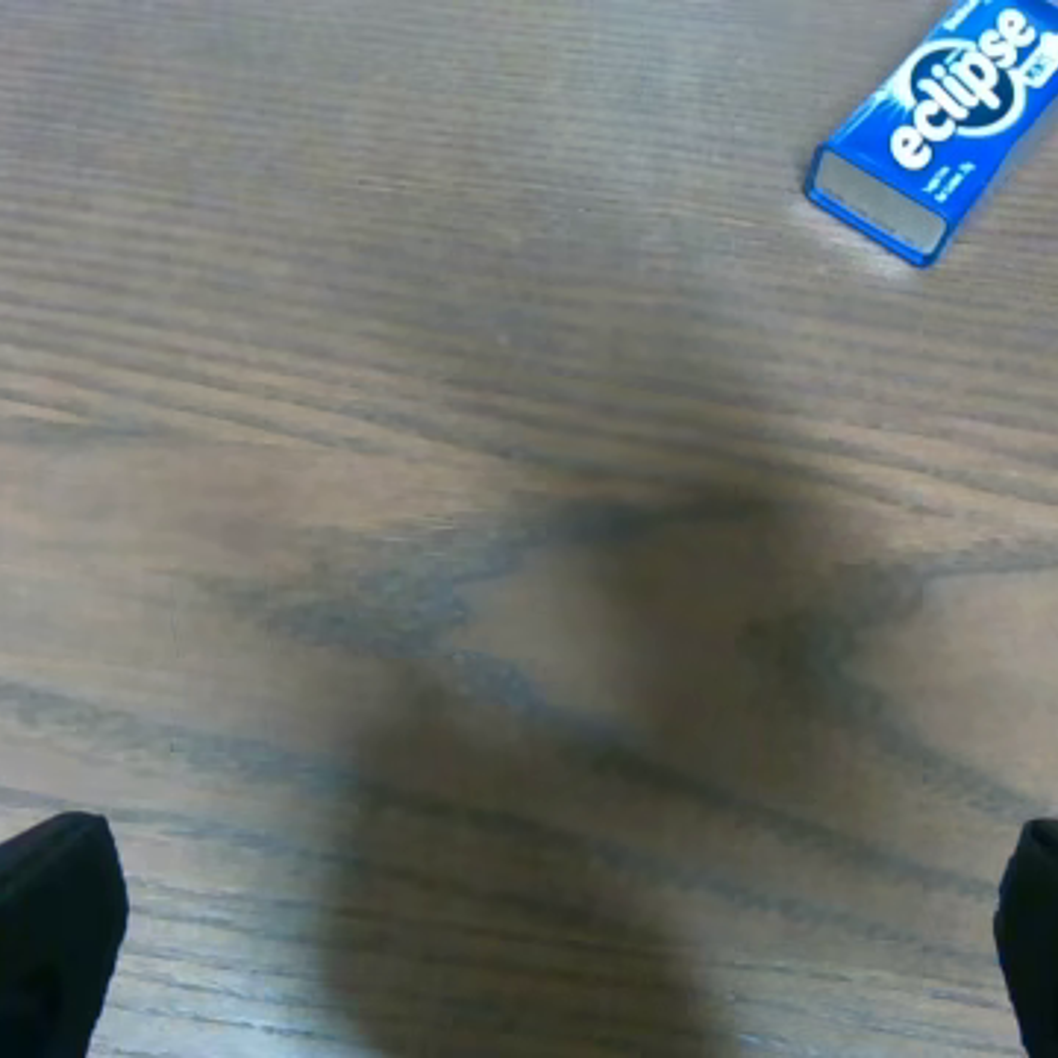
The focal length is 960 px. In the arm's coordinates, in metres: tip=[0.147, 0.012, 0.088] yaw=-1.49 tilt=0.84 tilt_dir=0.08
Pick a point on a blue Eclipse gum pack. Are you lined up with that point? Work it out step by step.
Blue Eclipse gum pack: at (903, 171)
Where the gripper would land, going straight down: (547, 891)
Offset right in the image ~ 0.082 m
Offset up in the image ~ 0.160 m
Image right, in the arm's axes = (cos(yaw), sin(yaw)) = (cos(-1.49), sin(-1.49)) = (0.081, -0.997)
Image up, in the arm's axes = (-sin(yaw), cos(yaw)) = (0.997, 0.081)
Move = offset right * image right + offset up * image up = 0.082 * (0.081, -0.997) + 0.160 * (0.997, 0.081) = (0.166, -0.069) m
Goal = tip + move = (0.147, 0.012) + (0.166, -0.069) = (0.313, -0.057) m
Distance to move = sqrt(0.166**2 + (-0.069)**2) = 0.180 m
Lined up (within 0.02 m)? 0.180 >= 0.02, so no
